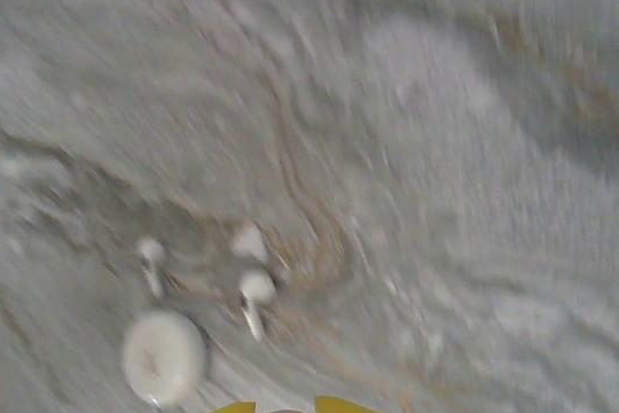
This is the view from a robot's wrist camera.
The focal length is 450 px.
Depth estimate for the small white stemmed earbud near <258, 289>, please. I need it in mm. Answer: 221
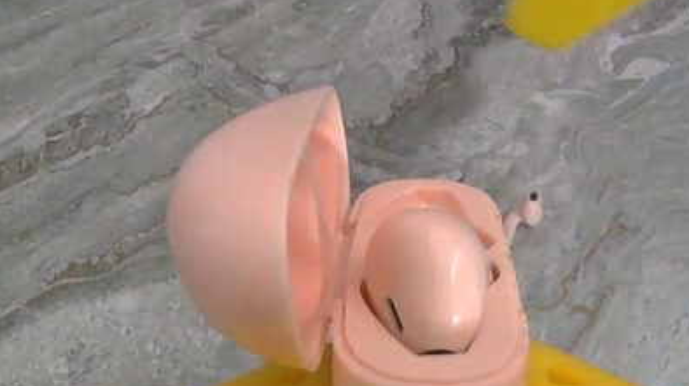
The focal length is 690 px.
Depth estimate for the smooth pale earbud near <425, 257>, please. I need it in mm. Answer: 65
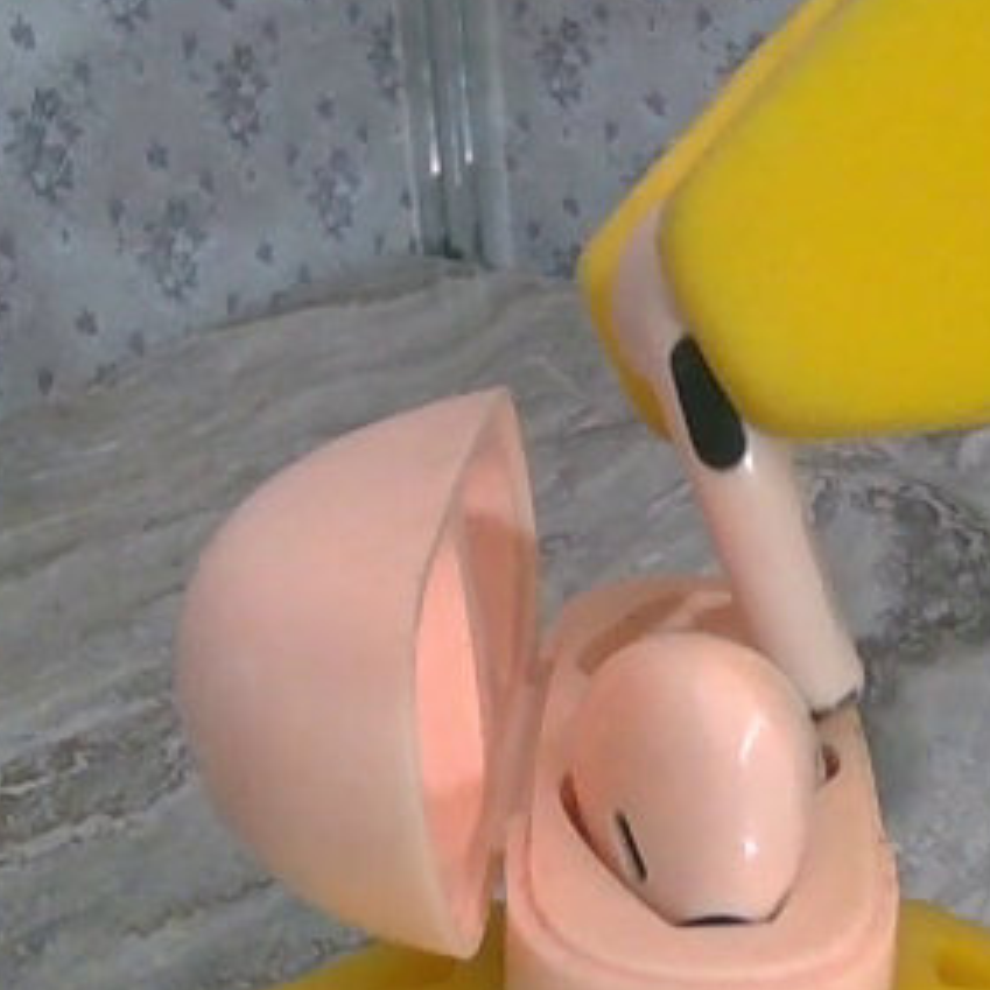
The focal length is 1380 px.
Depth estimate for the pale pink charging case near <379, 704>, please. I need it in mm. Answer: 61
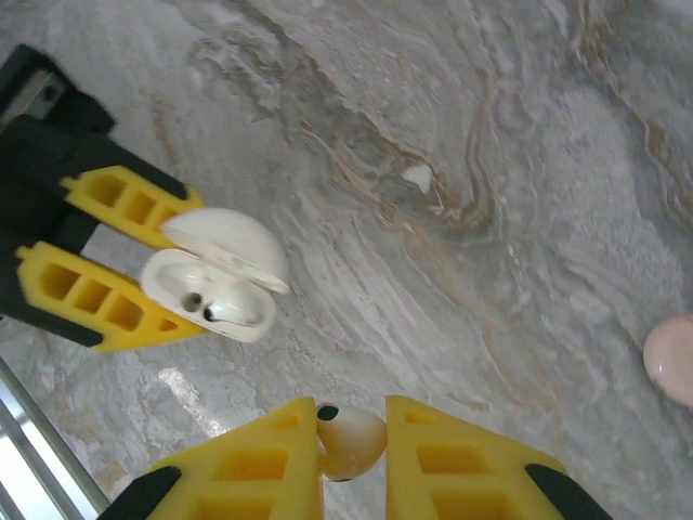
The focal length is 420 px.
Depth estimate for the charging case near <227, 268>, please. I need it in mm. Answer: 148
